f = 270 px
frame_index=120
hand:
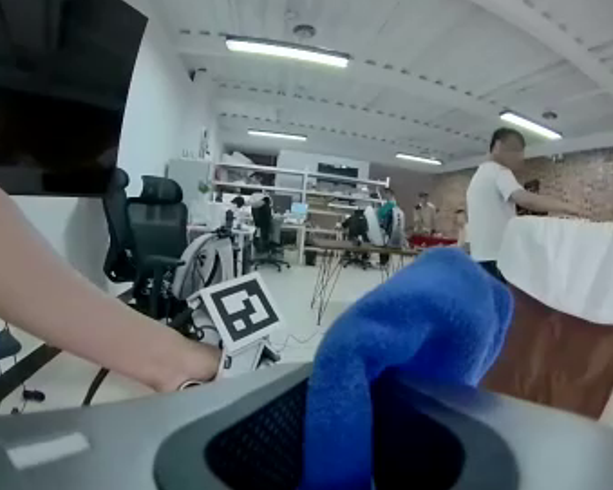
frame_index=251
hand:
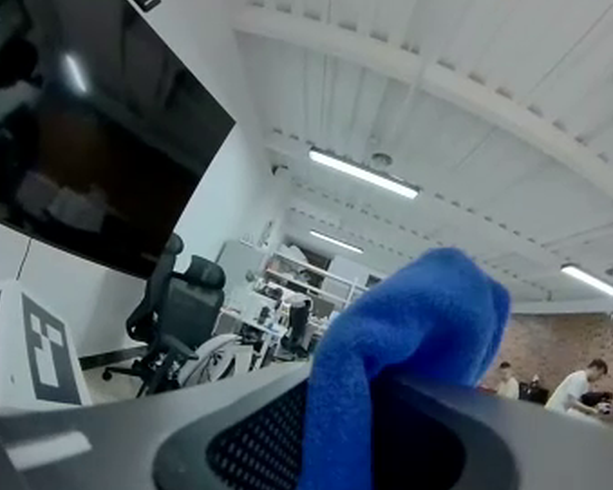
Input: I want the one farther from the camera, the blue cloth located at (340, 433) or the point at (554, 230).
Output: point at (554, 230)
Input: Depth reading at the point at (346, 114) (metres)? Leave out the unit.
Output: 2.51
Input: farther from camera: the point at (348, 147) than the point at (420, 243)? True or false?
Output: False
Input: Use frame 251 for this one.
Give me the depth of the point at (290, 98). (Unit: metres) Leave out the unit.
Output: 2.61
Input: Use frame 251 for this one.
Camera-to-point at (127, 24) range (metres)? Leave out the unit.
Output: 0.62
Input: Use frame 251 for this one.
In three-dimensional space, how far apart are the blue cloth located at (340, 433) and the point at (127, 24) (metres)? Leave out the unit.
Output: 1.06
